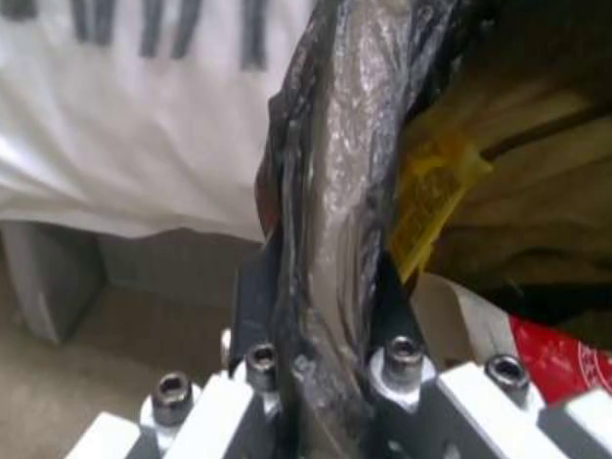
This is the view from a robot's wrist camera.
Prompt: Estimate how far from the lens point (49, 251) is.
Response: 60.9 centimetres.

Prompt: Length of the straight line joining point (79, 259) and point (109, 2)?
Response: 37.0 centimetres.

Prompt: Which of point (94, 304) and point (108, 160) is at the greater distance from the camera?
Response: Point (94, 304).

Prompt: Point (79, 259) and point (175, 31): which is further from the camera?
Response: Point (79, 259).

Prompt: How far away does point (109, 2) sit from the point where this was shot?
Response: 38.9 centimetres.

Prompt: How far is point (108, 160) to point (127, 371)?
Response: 29.1 centimetres.

